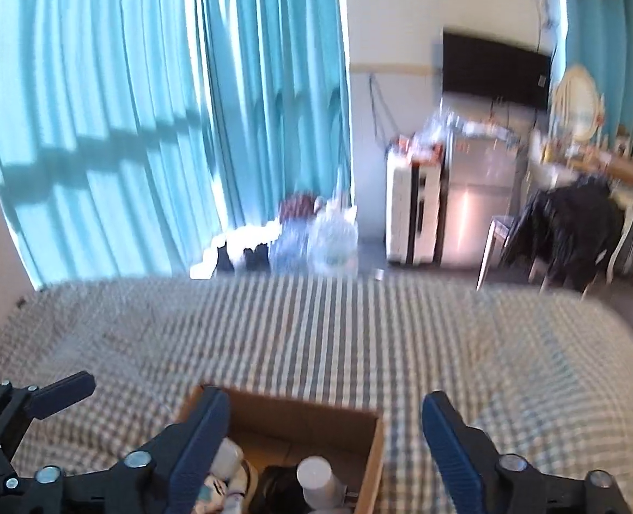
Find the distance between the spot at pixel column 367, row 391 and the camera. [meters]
approximately 0.42 m

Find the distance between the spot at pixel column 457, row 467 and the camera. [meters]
approximately 0.08 m

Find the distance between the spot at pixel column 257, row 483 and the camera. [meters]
approximately 0.32 m

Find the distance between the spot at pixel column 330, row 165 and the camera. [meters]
approximately 2.22 m

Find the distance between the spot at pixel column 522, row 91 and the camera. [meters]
approximately 1.61 m

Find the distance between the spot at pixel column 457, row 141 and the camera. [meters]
approximately 1.58 m

